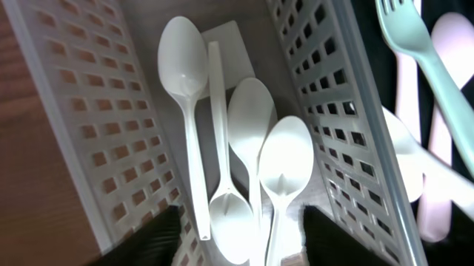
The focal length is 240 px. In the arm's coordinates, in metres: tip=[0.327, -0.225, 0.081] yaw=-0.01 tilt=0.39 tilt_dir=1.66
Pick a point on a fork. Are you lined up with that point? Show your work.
Fork: at (402, 25)
Spot straight below the gripper: (242, 169)
Error right in the picture ≈ 0.101 m
Error up in the picture ≈ 0.099 m
Picture right, in the arm's axes = (cos(yaw), sin(yaw)) = (cos(-0.01), sin(-0.01)) = (1.000, -0.010)
Picture up, in the arm's axes = (-sin(yaw), cos(yaw)) = (0.010, 1.000)
Move = error right × picture right + error up × picture up = 0.101 × (1.000, -0.010) + 0.099 × (0.010, 1.000) = (0.102, 0.098) m
New position = tip + move = (0.327, -0.225) + (0.102, 0.098) = (0.429, -0.127) m
Distance to move = √(0.102² + 0.098²) = 0.141 m
Lined up (within 0.02 m)? 0.141 ≥ 0.02, so no
